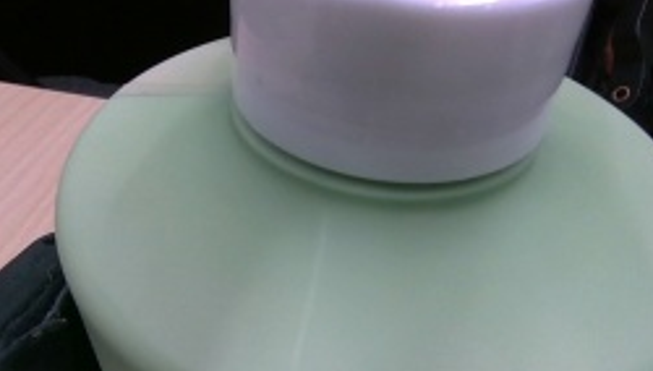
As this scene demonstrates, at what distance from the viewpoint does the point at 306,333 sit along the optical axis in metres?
0.052

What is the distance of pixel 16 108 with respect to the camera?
0.406 meters

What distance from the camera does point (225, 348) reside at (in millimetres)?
52

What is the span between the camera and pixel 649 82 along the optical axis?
0.188 meters

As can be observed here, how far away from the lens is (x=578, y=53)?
0.198 metres

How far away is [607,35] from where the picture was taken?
191 millimetres

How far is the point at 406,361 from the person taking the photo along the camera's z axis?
0.051 meters

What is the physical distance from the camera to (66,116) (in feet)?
1.313

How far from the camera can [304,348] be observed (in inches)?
2.02
